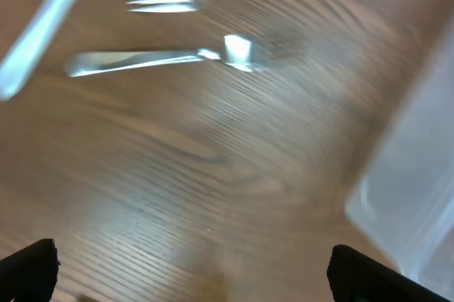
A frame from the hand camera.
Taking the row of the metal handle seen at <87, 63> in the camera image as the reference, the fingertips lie below it.
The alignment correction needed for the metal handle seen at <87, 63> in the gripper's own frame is 3.5in to the left and 1.5in up.
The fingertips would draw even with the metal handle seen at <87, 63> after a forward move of 6.8in.
